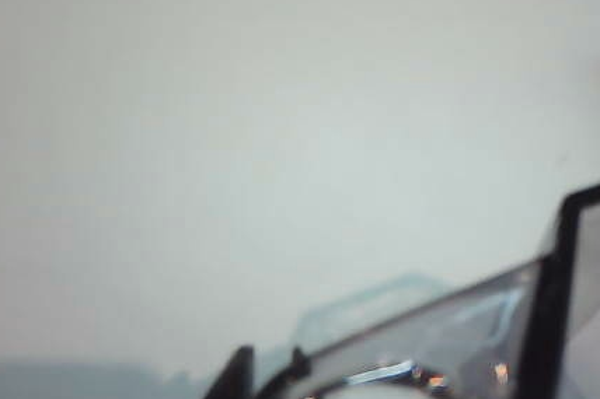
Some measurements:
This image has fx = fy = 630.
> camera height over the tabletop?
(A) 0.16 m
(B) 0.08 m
(A) 0.16 m
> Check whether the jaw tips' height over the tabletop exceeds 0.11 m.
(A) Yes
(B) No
(B) No
